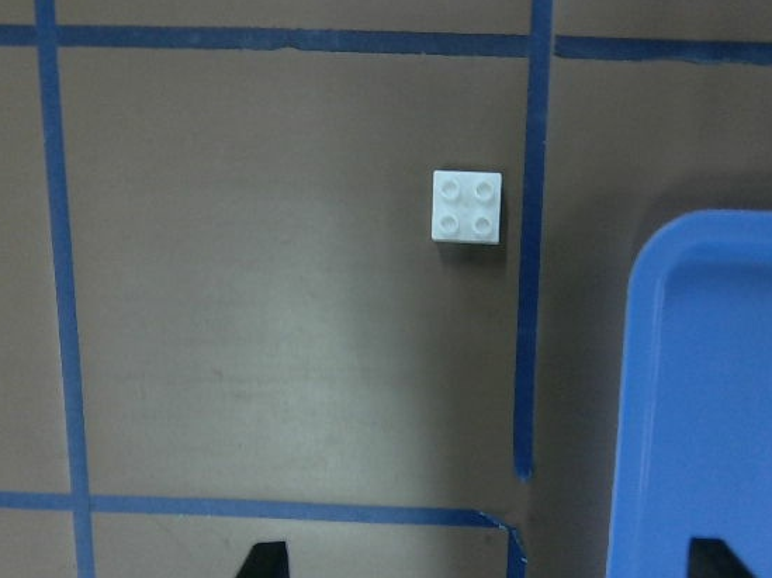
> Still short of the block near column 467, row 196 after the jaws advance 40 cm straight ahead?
no
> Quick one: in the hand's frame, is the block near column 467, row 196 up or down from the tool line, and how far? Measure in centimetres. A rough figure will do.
It's 10 cm up in the gripper's frame.
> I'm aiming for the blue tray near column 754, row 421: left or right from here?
The blue tray near column 754, row 421? right.
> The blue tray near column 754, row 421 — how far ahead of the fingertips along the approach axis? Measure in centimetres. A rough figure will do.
Estimated 16 cm.
